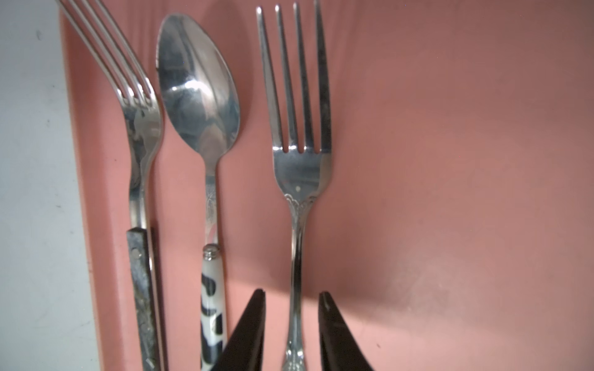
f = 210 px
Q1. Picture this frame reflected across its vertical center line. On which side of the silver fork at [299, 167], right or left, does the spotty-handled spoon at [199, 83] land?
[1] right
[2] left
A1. [1] right

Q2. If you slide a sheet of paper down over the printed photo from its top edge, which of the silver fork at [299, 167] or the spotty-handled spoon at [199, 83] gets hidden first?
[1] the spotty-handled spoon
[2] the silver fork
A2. [1] the spotty-handled spoon

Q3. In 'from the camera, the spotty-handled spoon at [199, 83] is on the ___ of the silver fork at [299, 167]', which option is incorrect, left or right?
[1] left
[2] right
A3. [2] right

